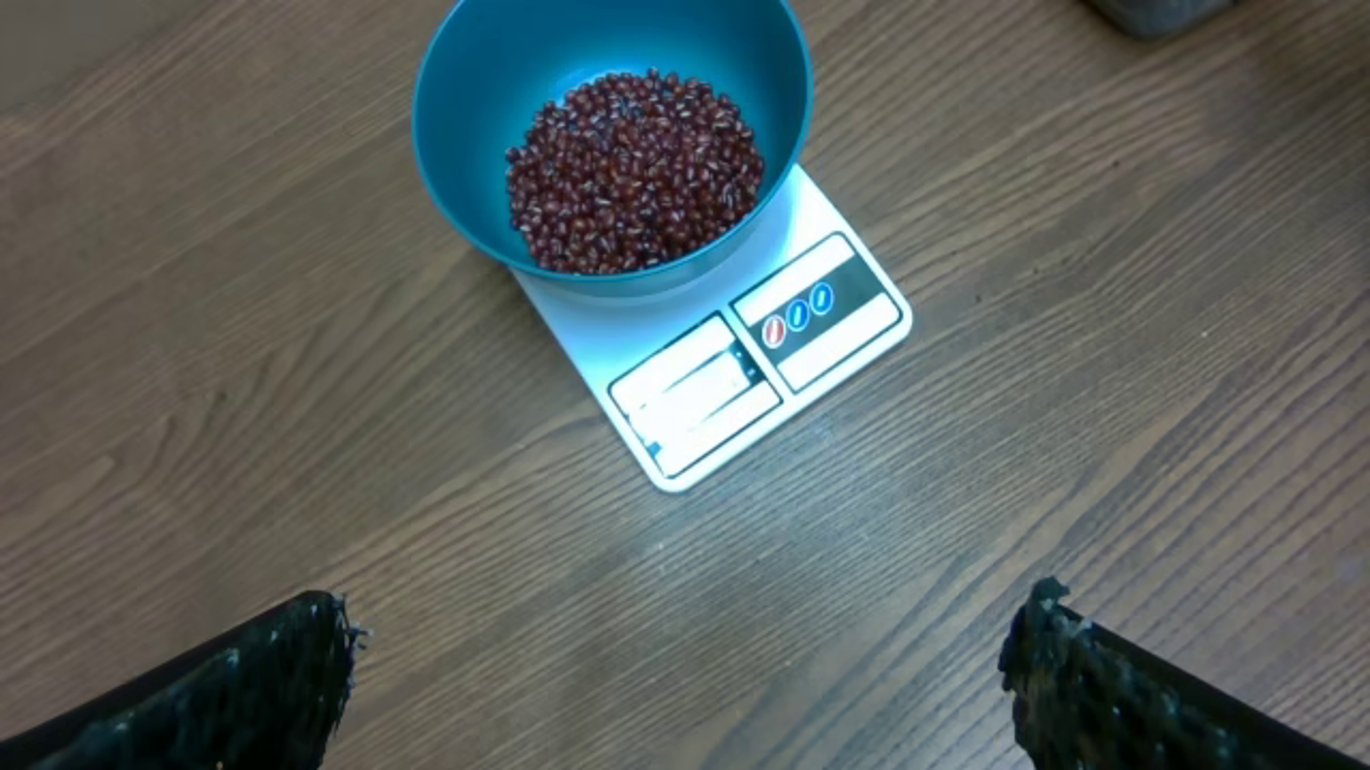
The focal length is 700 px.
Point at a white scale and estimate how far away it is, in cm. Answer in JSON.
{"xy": [711, 356], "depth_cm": 34.3}
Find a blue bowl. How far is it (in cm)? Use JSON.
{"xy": [516, 50], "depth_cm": 33.3}
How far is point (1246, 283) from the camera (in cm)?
34.6
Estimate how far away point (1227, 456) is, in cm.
32.8
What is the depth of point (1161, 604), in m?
0.316
